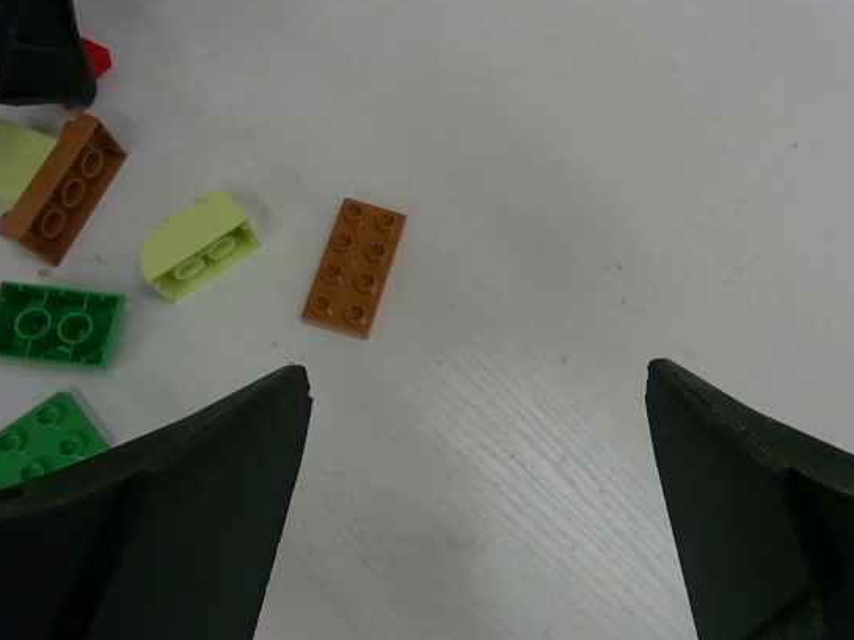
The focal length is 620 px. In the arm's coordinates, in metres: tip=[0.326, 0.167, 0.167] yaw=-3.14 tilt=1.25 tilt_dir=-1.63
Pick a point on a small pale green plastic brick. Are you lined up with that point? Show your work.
Small pale green plastic brick: at (204, 237)
Where the gripper would land, going straight down: (433, 452)
Offset right in the image: about -0.102 m
Offset up in the image: about 0.083 m
Image right, in the arm's axes = (cos(yaw), sin(yaw)) = (cos(-3.14), sin(-3.14)) = (-1.000, -0.002)
Image up, in the arm's axes = (-sin(yaw), cos(yaw)) = (0.002, -1.000)
Move = offset right * image right + offset up * image up = -0.102 * (-1.000, -0.002) + 0.083 * (0.002, -1.000) = (0.102, -0.083) m
New position = tip + move = (0.326, 0.167) + (0.102, -0.083) = (0.428, 0.084) m
Length of the move = sqrt(0.102^2 + (-0.083)^2) = 0.132 m
Lined up (within 0.02 m)? 0.132 >= 0.02, so no
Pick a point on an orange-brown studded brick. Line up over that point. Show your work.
Orange-brown studded brick: at (355, 267)
Where the gripper would land, going straight down: (433, 452)
Offset right in the image: about -0.040 m
Offset up in the image: about 0.083 m
Image right, in the arm's axes = (cos(yaw), sin(yaw)) = (cos(-3.14), sin(-3.14)) = (-1.000, -0.002)
Image up, in the arm's axes = (-sin(yaw), cos(yaw)) = (0.002, -1.000)
Move = offset right * image right + offset up * image up = -0.040 * (-1.000, -0.002) + 0.083 * (0.002, -1.000) = (0.040, -0.083) m
New position = tip + move = (0.326, 0.167) + (0.040, -0.083) = (0.366, 0.084) m
Length of the move = sqrt(0.040^2 + (-0.083)^2) = 0.092 m
Lined up before moving (within 0.02 m)? 0.092 >= 0.02, so no
